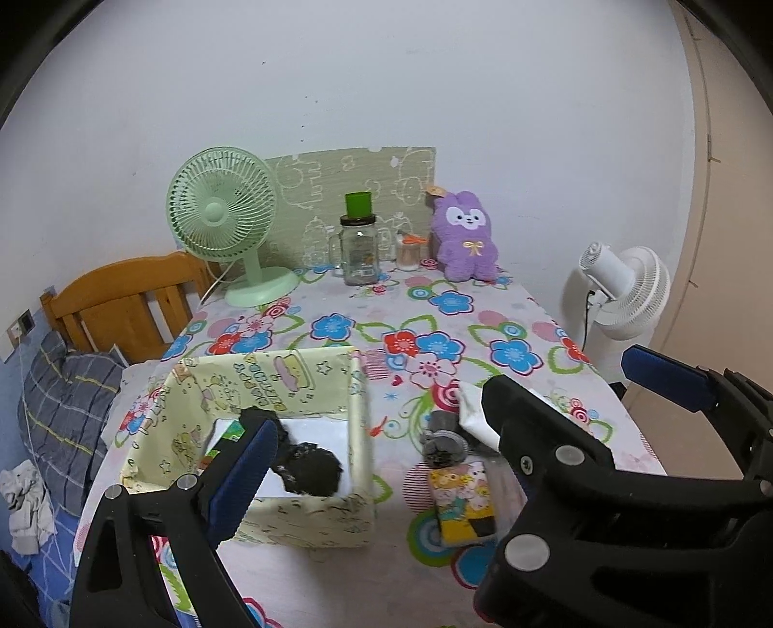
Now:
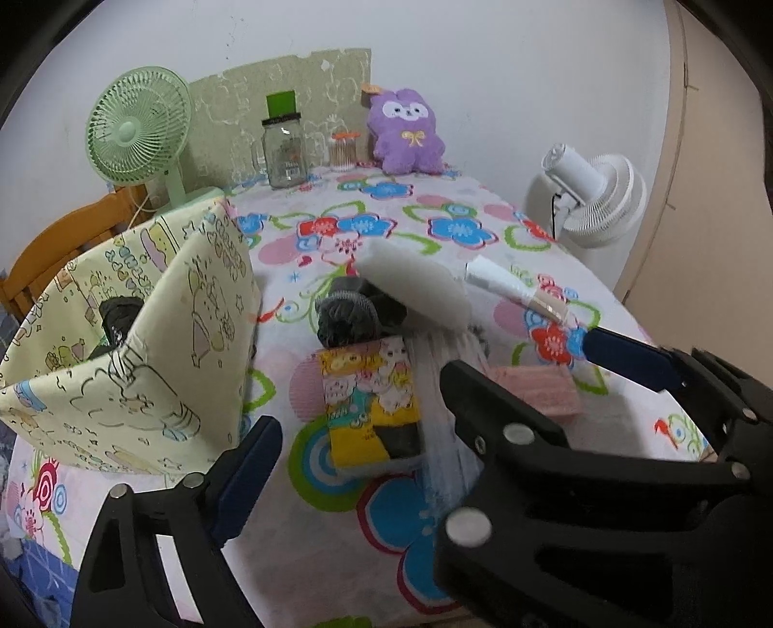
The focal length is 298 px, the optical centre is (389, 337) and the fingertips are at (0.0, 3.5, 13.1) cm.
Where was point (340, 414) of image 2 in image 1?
[447, 512]
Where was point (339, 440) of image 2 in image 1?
[447, 527]
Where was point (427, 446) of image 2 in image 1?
[498, 529]
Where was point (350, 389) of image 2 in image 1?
[453, 497]
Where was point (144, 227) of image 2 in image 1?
[278, 354]
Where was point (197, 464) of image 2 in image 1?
[351, 543]
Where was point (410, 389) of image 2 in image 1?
[488, 497]
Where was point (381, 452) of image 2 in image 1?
[472, 533]
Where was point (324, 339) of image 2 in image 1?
[430, 460]
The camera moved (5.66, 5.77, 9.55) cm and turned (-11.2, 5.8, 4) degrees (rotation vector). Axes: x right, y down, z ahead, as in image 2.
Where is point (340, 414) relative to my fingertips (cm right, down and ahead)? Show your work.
Match in image 1: (447, 512)
Lens distortion: too large to triangulate
Depth by eye: about 13.8 cm
Right of the camera = (x - centre x) * depth / focal length = (340 - 389) * 13.8 / 298 = -2.3 cm
Down from the camera = (y - centre y) * depth / focal length = (414 - 337) * 13.8 / 298 = 3.6 cm
Offset = (right, down, depth) - fingertips = (-2.3, 3.6, 13.8) - (0.0, 3.5, 13.1) = (-2.3, 0.1, 0.7) cm
Between the fingers? maybe
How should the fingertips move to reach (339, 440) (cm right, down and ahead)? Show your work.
Match in image 1: (447, 527)
Lens distortion: too large to triangulate
Depth by eye: about 12.9 cm
Right of the camera: about -2.3 cm
Down from the camera: about 4.7 cm
Offset = (right, down, depth) - fingertips = (-2.3, 4.7, 12.9) - (0.0, 3.5, 13.1) = (-2.3, 1.2, -0.2) cm
Between the fingers? maybe
